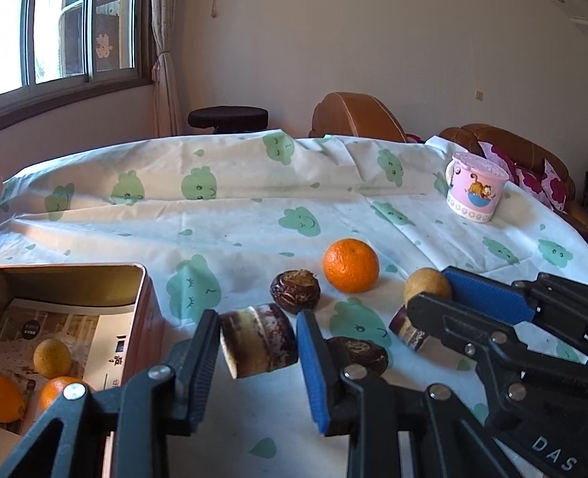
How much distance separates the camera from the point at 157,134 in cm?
203.4

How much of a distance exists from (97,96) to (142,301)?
1732 mm

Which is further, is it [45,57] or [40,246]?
[45,57]

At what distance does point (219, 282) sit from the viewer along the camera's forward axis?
219mm

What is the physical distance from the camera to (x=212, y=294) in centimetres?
20.7

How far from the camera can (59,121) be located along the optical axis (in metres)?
0.96

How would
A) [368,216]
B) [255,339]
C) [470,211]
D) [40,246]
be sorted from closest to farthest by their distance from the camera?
[255,339] < [40,246] < [368,216] < [470,211]

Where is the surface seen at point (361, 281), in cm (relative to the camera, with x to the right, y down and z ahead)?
(5.3, 3.2, 21.7)

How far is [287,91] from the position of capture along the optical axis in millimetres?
2198

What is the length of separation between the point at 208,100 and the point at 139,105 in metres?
0.66

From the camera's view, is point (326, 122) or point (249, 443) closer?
point (249, 443)

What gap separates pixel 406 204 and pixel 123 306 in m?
0.37

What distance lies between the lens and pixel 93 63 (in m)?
1.15

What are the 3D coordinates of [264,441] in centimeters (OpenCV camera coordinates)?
(-1.2, 10.5, 12.2)

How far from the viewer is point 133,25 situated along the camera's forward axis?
4.656ft

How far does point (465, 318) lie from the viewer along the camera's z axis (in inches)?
3.89

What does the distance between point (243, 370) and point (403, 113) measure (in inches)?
105.22

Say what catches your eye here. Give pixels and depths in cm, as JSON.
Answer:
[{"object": "dark stool", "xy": [228, 117], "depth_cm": 180.0}, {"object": "pink cartoon mug", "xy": [476, 188], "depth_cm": 35.8}, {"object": "open tin box", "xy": [69, 270], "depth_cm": 14.9}]
